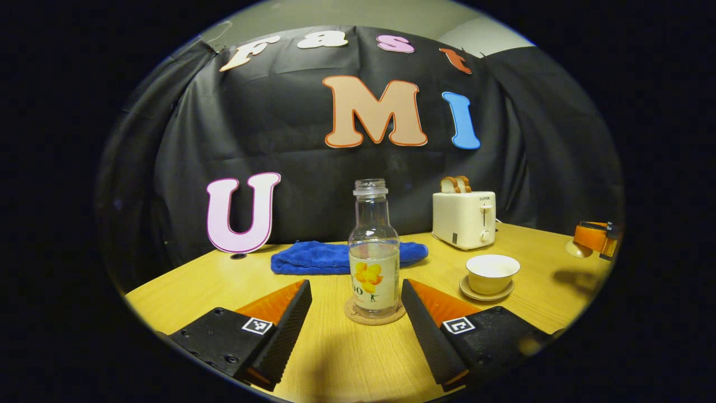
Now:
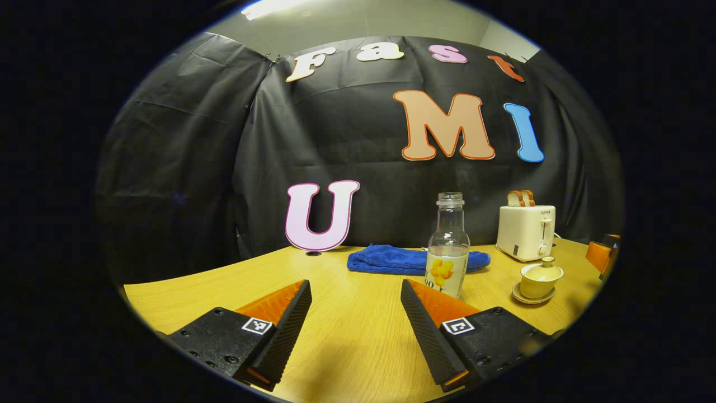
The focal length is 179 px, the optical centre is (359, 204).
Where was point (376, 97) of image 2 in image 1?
[305, 83]
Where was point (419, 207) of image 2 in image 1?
[345, 198]
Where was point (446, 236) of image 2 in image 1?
[368, 233]
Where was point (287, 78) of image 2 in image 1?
[222, 68]
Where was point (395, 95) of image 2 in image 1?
[325, 80]
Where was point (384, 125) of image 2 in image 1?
[309, 112]
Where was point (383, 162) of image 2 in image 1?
[305, 150]
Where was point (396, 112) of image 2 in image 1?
[324, 97]
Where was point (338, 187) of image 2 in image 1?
[257, 180]
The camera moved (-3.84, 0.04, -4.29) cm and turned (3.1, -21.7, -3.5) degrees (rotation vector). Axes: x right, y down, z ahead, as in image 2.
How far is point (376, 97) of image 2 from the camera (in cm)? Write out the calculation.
In image 1: (305, 83)
Lens distortion: too large to triangulate
Depth by eye: about 62.9 cm
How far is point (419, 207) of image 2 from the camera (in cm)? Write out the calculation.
In image 1: (345, 198)
Lens distortion: small
With the camera's turn undone = (345, 198) rotated by (-3.1, 21.7, 3.5) degrees = (415, 209)
Disparity in x = 415 - 419 = -4 px, too small to triangulate
Depth by eye: about 65.2 cm
